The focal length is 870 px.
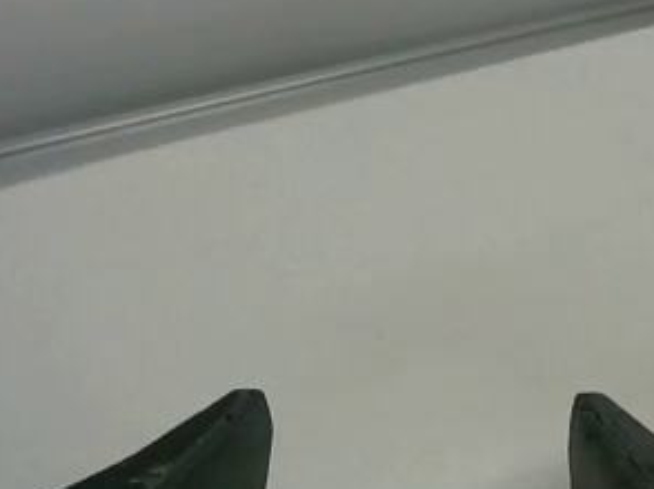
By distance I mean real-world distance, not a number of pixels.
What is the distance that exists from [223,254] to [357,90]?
0.671ft

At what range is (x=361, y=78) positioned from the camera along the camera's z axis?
0.679 metres

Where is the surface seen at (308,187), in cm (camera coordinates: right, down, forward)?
(-1.0, -3.5, 56.8)

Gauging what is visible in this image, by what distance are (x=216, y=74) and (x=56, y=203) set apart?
17.4 cm

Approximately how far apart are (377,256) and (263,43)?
20.7cm

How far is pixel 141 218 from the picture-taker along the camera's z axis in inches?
21.03

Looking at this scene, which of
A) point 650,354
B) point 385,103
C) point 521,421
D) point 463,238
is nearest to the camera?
point 521,421

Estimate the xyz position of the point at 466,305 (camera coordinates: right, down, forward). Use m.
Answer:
(0.084, 0.037, 0.519)

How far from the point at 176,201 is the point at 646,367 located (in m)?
0.302

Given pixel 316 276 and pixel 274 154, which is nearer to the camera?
pixel 316 276

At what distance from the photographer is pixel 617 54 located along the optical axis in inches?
28.28

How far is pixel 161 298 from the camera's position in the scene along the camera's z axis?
49.7cm

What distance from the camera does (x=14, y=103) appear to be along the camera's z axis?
59.2cm

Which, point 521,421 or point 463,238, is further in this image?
point 463,238

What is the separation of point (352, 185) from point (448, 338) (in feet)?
0.424

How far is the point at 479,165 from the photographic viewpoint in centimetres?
60.3

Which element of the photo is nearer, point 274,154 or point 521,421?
point 521,421

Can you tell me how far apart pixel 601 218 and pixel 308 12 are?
26.0cm

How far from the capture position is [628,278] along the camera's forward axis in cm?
55.1

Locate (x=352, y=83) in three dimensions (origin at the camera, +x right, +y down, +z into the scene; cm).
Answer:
(2.1, -12.1, 67.3)

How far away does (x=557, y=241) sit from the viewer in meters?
0.565

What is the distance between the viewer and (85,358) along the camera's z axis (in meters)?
0.467

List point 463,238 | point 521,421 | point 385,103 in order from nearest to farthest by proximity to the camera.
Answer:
point 521,421, point 463,238, point 385,103
